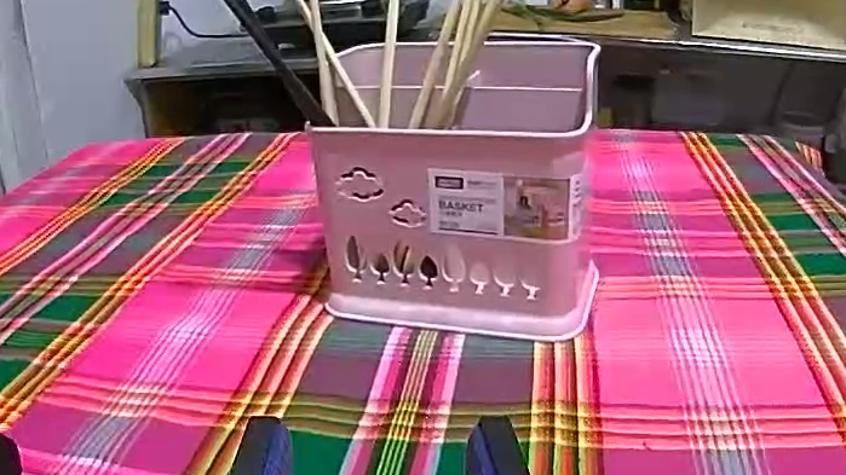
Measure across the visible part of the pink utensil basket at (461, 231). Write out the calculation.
True size ≈ 14.2 cm
Edge pixels: (317, 187), (588, 187)
Size in pixels = 588 - 317 = 271 px
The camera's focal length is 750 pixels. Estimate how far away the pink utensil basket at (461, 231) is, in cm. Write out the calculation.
Depth = focal length · true size / size in pixels = 750 · 14.2 / 271 = 39.3 cm
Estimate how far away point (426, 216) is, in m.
0.379
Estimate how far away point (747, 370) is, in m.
0.330
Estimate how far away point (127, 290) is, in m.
0.466
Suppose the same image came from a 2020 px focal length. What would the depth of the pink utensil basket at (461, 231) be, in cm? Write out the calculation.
Depth = focal length · true size / size in pixels = 2020 · 14.2 / 271 = 105.8 cm
